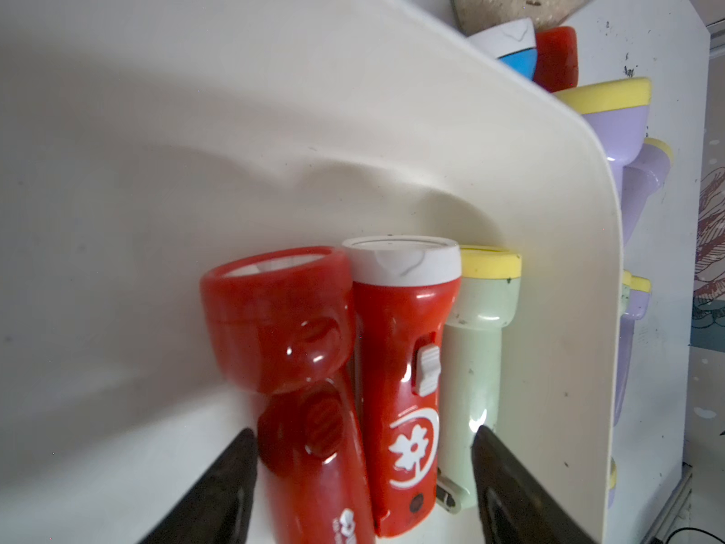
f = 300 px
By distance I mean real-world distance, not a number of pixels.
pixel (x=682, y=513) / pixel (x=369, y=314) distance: 82.0 centimetres
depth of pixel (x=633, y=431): 38.8 centimetres
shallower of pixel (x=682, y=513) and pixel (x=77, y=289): pixel (x=77, y=289)
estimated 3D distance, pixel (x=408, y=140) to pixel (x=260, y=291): 7.4 centimetres
